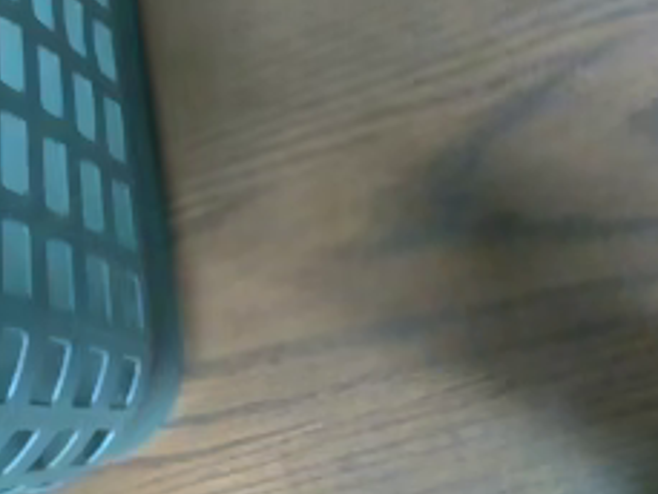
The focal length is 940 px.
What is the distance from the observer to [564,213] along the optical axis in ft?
1.077

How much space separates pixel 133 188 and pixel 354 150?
87 millimetres

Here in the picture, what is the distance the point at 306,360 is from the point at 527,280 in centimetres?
8.6

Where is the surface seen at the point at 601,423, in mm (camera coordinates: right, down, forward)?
(85, 55, 310)

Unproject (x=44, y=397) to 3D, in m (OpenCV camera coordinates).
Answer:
(-0.085, 0.045, 0.278)

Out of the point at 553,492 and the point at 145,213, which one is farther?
the point at 145,213

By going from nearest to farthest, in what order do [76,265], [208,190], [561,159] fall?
[76,265] → [561,159] → [208,190]

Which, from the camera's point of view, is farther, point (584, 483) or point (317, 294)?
point (317, 294)

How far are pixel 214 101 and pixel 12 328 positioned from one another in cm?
16.7

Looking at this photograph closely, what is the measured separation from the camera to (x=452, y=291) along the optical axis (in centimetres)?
33.8

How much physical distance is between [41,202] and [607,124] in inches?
7.56

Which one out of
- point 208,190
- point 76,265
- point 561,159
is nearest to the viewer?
point 76,265

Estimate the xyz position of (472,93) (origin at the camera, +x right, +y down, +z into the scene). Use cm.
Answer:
(5.3, -5.8, 35.0)

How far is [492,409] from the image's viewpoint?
32.4 centimetres

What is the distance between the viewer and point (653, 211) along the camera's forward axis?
0.317 meters

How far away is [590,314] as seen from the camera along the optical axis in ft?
1.043

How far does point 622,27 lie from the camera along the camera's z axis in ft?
1.094

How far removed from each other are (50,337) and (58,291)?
0.63 inches

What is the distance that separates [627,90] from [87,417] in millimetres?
213

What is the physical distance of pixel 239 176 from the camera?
0.381m

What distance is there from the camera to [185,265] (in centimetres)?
38.2

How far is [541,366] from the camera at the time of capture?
32.1 cm

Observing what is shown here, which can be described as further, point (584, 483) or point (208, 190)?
point (208, 190)
